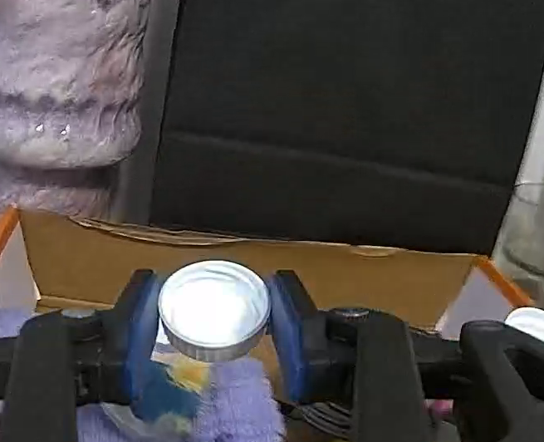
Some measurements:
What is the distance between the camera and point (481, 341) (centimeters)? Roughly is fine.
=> 10 centimeters.
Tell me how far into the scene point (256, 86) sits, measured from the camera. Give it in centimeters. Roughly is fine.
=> 39 centimeters.
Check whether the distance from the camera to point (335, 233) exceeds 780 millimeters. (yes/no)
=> No.
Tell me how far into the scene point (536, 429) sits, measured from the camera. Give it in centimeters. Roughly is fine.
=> 7 centimeters.
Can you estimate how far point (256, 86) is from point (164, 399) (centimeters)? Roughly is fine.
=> 22 centimeters.
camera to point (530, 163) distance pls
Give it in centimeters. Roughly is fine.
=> 56 centimeters.
